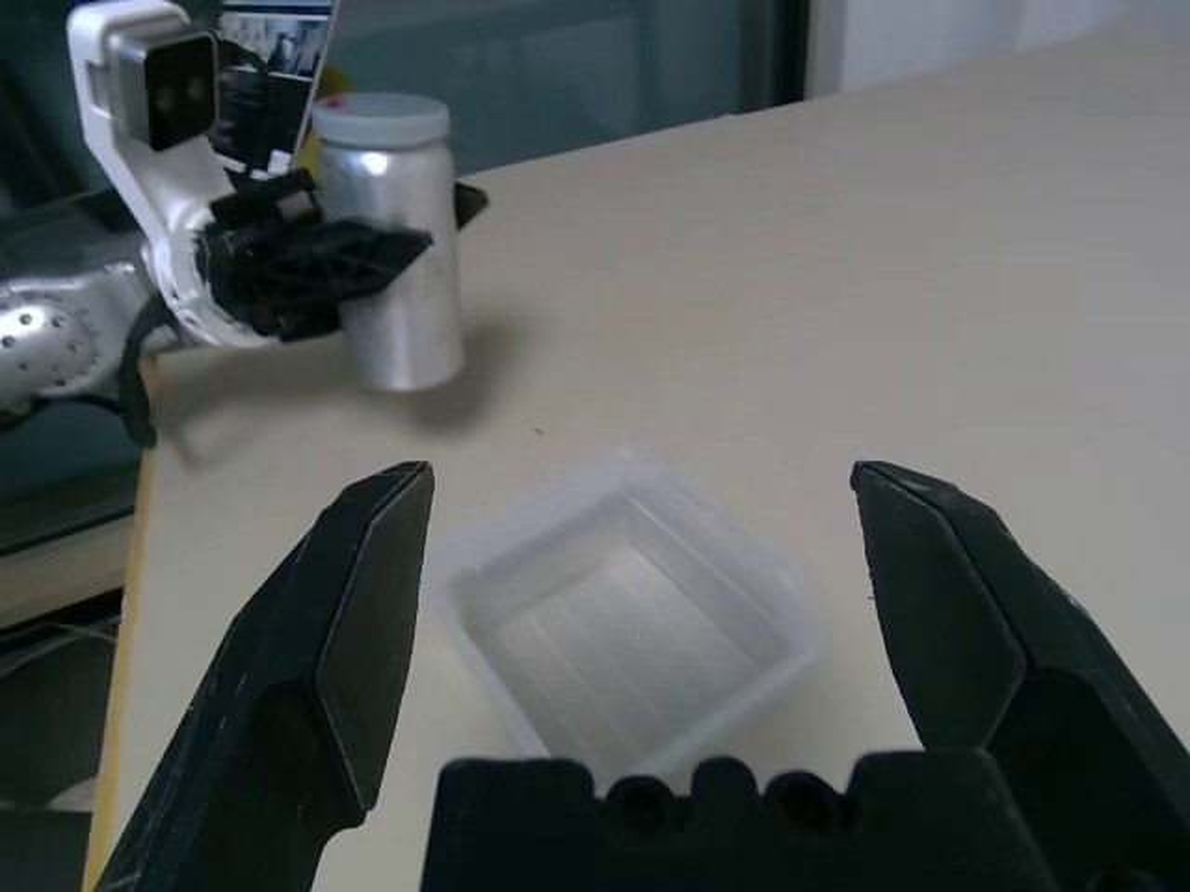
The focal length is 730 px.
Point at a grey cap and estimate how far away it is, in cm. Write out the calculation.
Location: (354, 119)
Edges: (313, 120), (449, 120)
Size in the image = 449 - 313 = 136 px
Actual size ≈ 5.5 cm
Distance = focal length · actual size / size in the image = 730 · 5.5 / 136 = 29.5 cm
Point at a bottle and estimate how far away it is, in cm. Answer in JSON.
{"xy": [385, 166], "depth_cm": 30.0}
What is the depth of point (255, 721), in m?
0.07
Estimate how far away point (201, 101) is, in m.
0.31
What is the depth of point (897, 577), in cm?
10.5
